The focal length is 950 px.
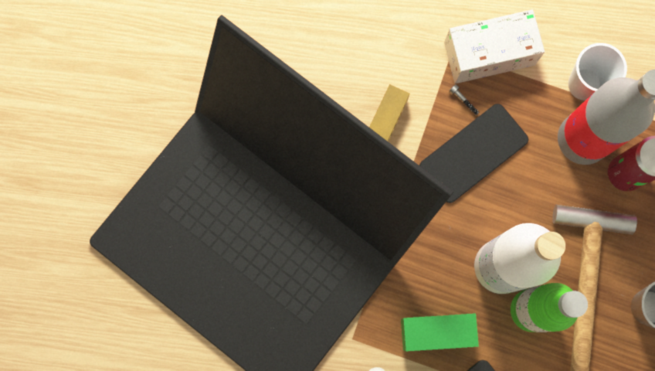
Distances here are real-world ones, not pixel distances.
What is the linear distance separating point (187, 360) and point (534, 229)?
0.51 m

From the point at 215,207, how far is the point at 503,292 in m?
0.41

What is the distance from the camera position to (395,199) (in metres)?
1.20

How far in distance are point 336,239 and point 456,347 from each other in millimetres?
220

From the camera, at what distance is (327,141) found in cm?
120.4

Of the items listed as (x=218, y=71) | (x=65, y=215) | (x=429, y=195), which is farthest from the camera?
(x=65, y=215)

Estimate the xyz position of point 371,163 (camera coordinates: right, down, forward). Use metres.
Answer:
(0.054, -0.027, 1.181)

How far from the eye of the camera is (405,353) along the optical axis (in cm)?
131.0

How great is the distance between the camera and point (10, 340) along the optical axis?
1.31 metres

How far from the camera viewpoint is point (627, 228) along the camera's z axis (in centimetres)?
131.3

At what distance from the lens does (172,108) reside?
53.76 inches

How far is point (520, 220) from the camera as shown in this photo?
1339 mm

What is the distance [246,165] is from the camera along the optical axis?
1340mm

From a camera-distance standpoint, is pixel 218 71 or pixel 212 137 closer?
pixel 218 71

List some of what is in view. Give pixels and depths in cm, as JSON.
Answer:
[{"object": "bottle", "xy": [519, 259], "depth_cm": 110.6}]

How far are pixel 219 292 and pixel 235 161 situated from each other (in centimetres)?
18.4

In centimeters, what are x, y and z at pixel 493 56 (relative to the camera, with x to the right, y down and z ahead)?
(22.8, -17.8, 131.0)

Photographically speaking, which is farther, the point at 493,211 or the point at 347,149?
the point at 493,211
